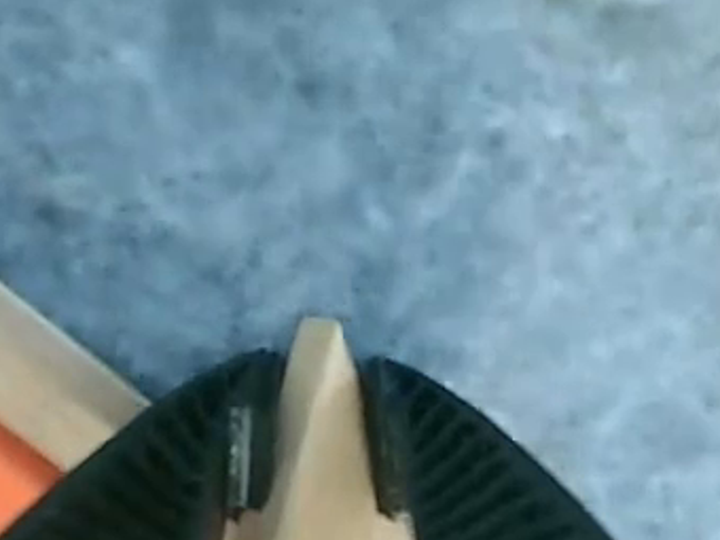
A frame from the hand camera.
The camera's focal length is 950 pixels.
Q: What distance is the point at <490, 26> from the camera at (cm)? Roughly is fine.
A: 10 cm
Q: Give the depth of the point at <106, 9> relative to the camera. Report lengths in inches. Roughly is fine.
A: 4 in
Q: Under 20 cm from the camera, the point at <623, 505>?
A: yes
